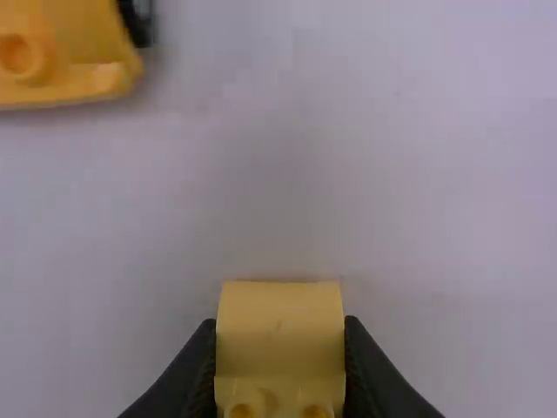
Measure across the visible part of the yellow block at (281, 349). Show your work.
True size: about 2.8 cm
Endpoints: (217, 349), (343, 349)
Size in the image = 343 - 217 = 126 px
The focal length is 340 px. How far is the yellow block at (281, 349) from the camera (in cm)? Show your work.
Depth = focal length * true size / size in the image = 340 * 2.8 / 126 = 7.6 cm
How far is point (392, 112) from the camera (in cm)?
9.4
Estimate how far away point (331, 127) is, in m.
0.093
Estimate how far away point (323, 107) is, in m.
0.092
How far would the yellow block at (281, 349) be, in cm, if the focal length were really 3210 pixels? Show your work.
Depth = focal length * true size / size in the image = 3210 * 2.8 / 126 = 71.3 cm
